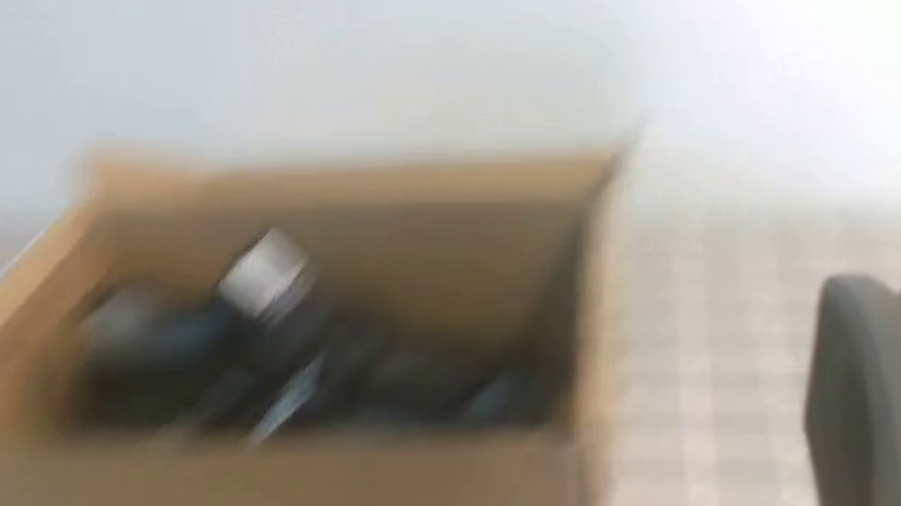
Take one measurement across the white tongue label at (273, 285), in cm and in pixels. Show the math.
Actual size ≈ 3.9 cm
Edges: (243, 255), (293, 304)
Size in pixels = √((293 − 243)² + (304 − 255)²) = 70 px
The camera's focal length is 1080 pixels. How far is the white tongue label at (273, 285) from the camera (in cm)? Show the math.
Distance from the camera = focal length × actual size ÷ size in pixels = 1080 × 3.9 ÷ 70 = 60.2 cm
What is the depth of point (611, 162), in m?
0.610
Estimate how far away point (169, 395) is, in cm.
58.1
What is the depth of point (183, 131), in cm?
87.2
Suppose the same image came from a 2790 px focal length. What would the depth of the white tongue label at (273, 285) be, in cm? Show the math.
Distance from the camera = focal length × actual size ÷ size in pixels = 2790 × 3.9 ÷ 70 = 155.4 cm
